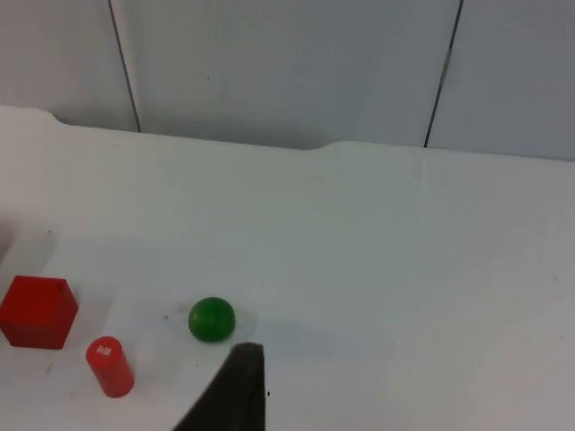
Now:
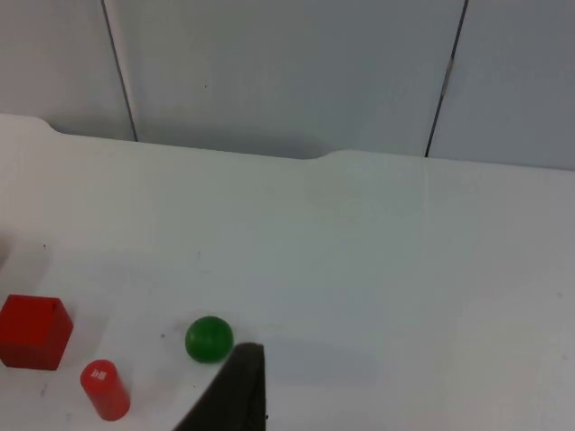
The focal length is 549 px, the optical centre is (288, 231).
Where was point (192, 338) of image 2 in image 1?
[195, 317]
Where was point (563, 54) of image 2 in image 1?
[558, 45]
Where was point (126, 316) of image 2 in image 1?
[129, 299]
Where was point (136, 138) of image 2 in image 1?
[139, 129]
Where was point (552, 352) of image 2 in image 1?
[548, 334]
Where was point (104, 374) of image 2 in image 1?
[109, 350]
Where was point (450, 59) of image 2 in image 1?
[448, 49]
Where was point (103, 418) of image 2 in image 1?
[108, 395]
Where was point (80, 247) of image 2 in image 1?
[85, 232]
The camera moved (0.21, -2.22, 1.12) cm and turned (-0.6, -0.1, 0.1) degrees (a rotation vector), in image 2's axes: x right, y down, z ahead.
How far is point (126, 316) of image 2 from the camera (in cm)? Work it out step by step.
Match in image 1: (129, 299)
Lens distortion: small
Corrected for the turn = (129, 299) rotated by (0.6, 0.1, -0.1) degrees = (130, 293)
Shift in y = 293 - 316 = -23 px
Pixels from centre = 293 - 231 = 62 px
Depth = (focal length * move down - pixels from centre * move ahead) / shift = (549 * (-2.22) - 62 * 1.12) / (-23) = (-1218.78 - 69.44) / (-23) = -1288.22 / (-23) = 56.0 cm
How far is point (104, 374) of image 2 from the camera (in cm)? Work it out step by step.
Match in image 1: (109, 350)
Lens distortion: small
Corrected for the turn = (109, 350) rotated by (0.6, 0.1, -0.1) degrees = (111, 344)
Shift in y = 344 - 374 = -30 px
Pixels from centre = 344 - 231 = 113 px
Depth = (focal length * move down - pixels from centre * move ahead) / shift = (549 * (-2.22) - 113 * 1.12) / (-30) = (-1218.78 - 126.56) / (-30) = -1345.34 / (-30) = 44.8 cm
